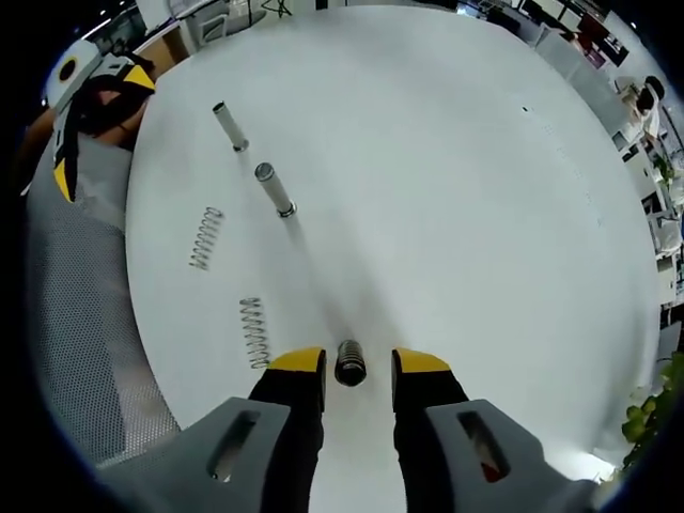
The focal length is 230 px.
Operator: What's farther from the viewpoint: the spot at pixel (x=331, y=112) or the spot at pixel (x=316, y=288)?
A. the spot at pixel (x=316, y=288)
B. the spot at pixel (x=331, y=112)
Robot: B.
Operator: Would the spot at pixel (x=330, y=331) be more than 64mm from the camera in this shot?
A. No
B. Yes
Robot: B.
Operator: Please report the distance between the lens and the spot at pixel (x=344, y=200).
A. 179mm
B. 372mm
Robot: A.
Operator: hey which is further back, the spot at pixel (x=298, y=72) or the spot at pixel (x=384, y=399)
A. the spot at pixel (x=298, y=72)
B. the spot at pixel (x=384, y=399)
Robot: A.
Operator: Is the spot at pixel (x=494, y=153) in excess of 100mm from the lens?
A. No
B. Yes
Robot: B.
